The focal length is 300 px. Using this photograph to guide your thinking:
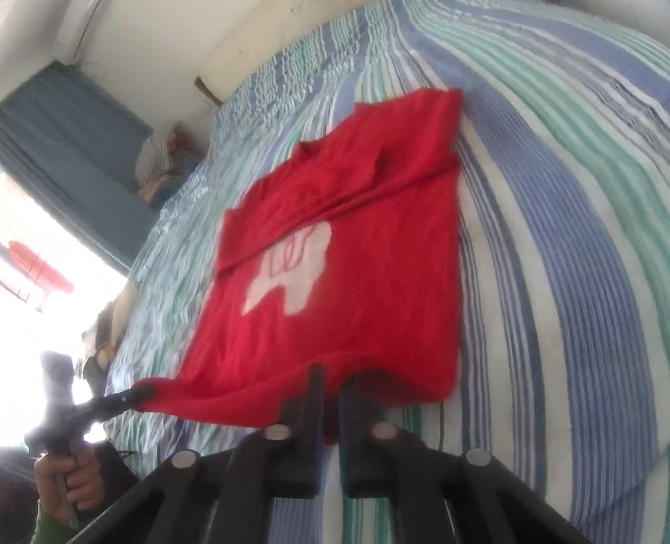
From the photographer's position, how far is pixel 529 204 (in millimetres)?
179

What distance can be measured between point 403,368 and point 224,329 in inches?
8.91

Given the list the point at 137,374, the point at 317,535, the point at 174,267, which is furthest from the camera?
the point at 174,267

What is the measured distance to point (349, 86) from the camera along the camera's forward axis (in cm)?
57.0

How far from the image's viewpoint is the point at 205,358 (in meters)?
0.303

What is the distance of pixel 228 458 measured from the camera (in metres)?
0.068

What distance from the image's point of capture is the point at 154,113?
75.40 inches

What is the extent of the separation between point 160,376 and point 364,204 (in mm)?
378

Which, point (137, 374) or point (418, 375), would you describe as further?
point (137, 374)

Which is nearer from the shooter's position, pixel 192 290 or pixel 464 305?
pixel 464 305

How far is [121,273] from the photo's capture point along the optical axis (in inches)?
68.10

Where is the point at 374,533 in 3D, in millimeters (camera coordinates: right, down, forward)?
(24, 146, 123)

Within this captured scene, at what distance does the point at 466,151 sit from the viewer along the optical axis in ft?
0.818

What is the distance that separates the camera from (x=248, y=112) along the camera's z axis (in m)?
1.386

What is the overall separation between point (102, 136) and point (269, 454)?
2.682m

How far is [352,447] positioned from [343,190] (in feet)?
0.936

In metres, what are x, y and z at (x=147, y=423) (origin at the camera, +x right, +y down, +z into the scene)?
(-0.270, 0.212, 0.334)

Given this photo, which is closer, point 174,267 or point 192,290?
point 192,290

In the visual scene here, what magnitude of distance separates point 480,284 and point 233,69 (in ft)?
6.335

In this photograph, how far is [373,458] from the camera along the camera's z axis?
6.8cm

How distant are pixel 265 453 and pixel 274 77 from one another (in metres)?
1.649

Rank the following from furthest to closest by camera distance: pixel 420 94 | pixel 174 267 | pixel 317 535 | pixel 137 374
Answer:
pixel 174 267 → pixel 137 374 → pixel 420 94 → pixel 317 535

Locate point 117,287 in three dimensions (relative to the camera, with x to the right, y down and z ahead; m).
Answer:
(-1.566, 0.083, 1.788)
